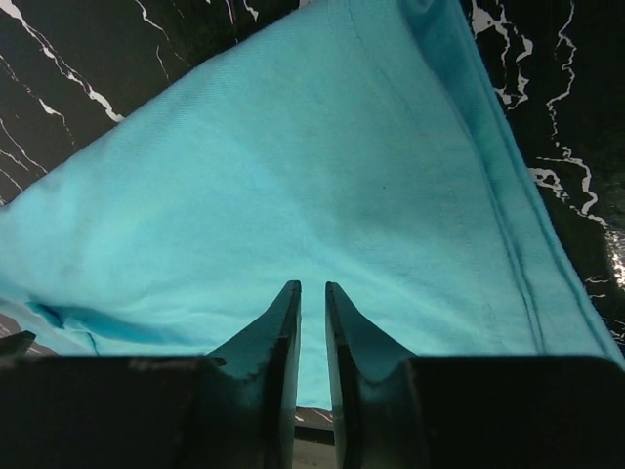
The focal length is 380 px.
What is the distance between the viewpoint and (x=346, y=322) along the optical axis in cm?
9.9

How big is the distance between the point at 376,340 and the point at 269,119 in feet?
0.290

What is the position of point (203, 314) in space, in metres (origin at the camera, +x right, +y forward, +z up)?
(-0.083, 0.281, -0.056)

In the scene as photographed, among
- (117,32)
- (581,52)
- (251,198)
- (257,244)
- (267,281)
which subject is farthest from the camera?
(267,281)

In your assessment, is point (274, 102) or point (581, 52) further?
point (274, 102)

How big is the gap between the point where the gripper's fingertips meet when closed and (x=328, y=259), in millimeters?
37

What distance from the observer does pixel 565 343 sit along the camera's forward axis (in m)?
0.163

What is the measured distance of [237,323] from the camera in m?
0.268

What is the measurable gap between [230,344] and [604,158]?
116 mm

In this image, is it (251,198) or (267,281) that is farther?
(267,281)

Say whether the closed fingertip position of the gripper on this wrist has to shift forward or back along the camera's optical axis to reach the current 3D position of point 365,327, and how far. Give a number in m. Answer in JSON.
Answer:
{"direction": "back", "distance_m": 0.053}

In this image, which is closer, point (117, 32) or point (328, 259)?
point (117, 32)

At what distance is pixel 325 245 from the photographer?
7.02 inches

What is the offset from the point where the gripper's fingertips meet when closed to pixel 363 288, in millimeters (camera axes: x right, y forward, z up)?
(25, 41, -5)

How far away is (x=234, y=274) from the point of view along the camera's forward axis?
0.225 m

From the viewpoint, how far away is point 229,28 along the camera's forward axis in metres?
0.126

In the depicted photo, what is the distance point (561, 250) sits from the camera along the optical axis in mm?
134

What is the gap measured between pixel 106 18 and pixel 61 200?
0.144 meters

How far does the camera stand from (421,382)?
0.033m

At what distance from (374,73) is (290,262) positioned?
0.108 metres

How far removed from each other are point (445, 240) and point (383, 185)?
0.034 m

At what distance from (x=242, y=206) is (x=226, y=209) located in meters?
0.012

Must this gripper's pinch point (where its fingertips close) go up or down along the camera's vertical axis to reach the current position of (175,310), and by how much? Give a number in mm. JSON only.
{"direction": "down", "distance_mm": 36}

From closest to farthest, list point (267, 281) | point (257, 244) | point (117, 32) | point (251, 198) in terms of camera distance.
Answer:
point (117, 32) → point (251, 198) → point (257, 244) → point (267, 281)

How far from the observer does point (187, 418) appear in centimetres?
3.3

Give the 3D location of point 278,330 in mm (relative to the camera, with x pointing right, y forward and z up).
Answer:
(-9, 94, -23)

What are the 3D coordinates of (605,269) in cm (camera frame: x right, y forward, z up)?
(10.3, 13.4, -1.1)
